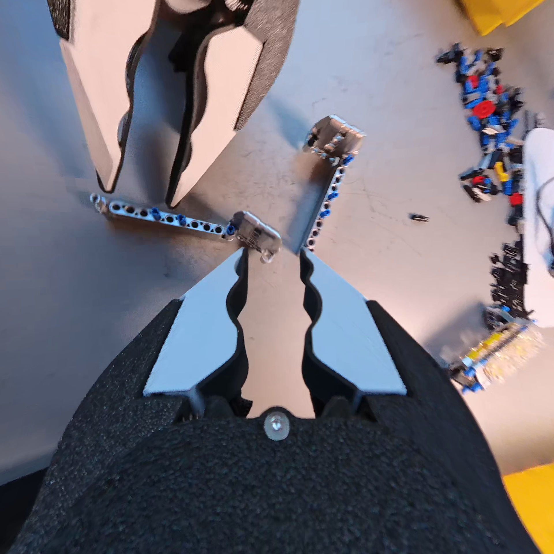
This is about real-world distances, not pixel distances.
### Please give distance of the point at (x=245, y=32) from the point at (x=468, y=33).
11.2 inches

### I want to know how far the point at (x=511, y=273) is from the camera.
10.1 inches

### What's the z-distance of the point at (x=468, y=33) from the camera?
9.5 inches

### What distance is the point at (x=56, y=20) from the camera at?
3.3 inches

